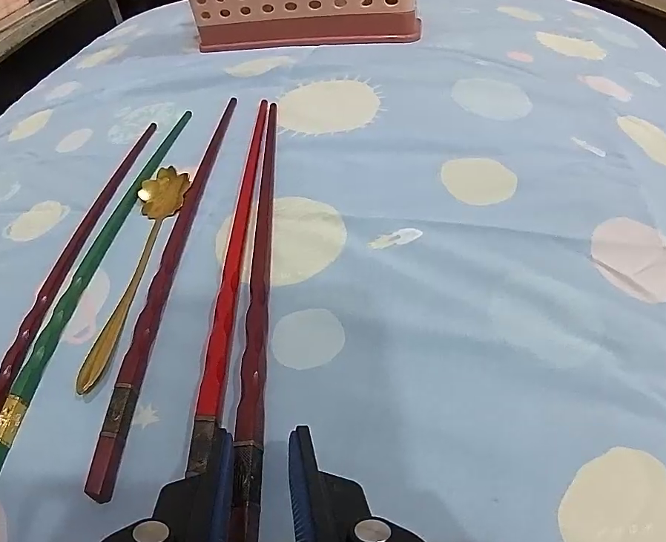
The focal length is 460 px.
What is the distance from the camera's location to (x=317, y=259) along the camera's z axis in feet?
0.577

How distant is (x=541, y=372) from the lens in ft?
0.443

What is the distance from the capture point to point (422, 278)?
0.541 feet

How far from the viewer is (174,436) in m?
0.131

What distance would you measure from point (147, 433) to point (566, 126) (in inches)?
9.98

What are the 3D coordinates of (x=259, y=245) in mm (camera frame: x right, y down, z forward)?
(-29, -10, 184)

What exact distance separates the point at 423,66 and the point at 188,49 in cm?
21.6

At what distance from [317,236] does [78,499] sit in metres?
0.132

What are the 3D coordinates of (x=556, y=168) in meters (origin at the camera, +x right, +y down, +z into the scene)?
(0.109, -0.052, 0.201)

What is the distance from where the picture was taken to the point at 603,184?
193mm

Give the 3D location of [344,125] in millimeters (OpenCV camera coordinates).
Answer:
(8, -77, 238)

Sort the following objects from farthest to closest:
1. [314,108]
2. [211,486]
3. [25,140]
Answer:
[25,140], [314,108], [211,486]

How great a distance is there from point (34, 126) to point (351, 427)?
0.358 m

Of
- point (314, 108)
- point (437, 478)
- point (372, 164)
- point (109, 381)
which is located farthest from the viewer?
point (314, 108)

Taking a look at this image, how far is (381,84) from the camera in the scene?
26.8 cm

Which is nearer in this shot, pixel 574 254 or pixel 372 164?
pixel 574 254

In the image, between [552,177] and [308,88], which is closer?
[552,177]

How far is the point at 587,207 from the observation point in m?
0.183

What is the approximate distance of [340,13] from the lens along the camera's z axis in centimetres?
31.3

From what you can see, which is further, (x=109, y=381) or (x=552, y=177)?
(x=552, y=177)

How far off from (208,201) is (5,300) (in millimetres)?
112

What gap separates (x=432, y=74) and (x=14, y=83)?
0.579m

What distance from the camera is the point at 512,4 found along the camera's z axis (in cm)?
40.1
